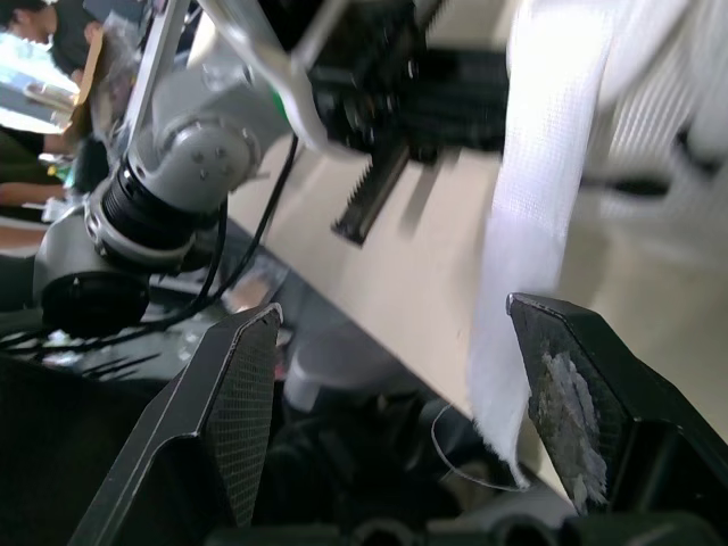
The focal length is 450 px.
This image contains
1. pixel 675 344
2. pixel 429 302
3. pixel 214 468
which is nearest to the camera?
pixel 214 468

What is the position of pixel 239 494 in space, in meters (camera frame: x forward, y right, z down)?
(0.070, -0.020, 0.035)

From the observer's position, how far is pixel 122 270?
0.269m

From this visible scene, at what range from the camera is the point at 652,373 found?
0.217 feet

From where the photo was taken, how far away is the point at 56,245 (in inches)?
10.41

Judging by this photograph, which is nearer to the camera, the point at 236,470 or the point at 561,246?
the point at 236,470

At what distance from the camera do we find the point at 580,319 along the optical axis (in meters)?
0.076

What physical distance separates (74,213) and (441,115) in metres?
0.247

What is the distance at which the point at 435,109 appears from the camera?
0.469ft

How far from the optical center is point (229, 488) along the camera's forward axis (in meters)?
0.066

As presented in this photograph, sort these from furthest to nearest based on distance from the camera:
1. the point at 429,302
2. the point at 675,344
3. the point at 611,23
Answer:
the point at 429,302, the point at 675,344, the point at 611,23

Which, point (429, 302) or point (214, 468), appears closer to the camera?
point (214, 468)

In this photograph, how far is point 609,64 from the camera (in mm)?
90

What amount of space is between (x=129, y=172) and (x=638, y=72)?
0.235 metres

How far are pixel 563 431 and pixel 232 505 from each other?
5.6 centimetres

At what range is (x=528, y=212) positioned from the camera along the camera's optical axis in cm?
11.0

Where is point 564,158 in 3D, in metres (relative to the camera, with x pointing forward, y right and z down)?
(0.100, 0.045, -0.027)

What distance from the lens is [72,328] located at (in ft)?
0.889

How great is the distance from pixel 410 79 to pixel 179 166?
129mm

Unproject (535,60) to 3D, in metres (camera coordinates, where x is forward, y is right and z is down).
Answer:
(0.102, 0.039, -0.050)

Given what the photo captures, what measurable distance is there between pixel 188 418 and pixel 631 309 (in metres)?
0.131

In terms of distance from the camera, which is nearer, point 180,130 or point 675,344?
point 675,344
